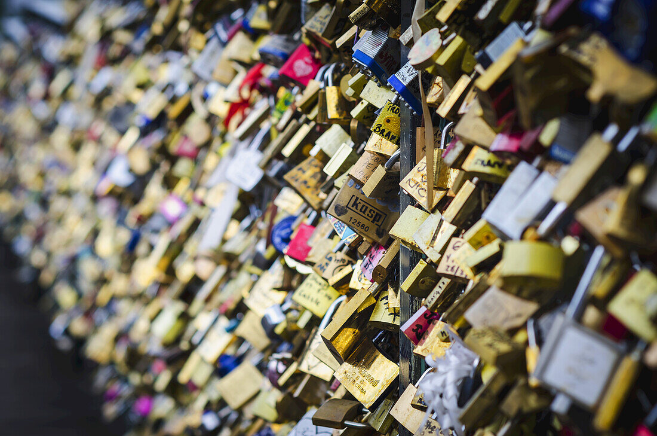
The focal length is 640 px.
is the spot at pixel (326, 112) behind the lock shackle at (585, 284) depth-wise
yes
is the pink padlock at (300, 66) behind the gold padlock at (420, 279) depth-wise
yes
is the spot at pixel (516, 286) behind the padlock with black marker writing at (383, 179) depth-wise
no
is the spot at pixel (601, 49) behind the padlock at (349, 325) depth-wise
no
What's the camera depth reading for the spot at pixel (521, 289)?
342mm
